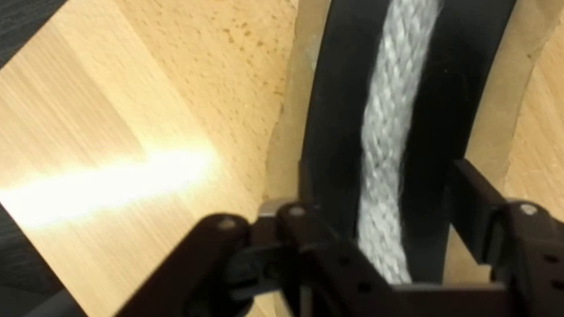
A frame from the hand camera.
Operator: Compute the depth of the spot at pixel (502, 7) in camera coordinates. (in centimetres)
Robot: 14.9 centimetres
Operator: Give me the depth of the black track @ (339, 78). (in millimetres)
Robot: 168 millimetres
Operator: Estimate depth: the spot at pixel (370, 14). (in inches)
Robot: 6.4 inches
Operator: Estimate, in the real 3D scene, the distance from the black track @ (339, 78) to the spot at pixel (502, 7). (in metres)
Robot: 0.063 metres
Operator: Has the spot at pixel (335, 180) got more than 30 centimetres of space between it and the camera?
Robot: no
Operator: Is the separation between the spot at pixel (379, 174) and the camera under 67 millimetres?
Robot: no
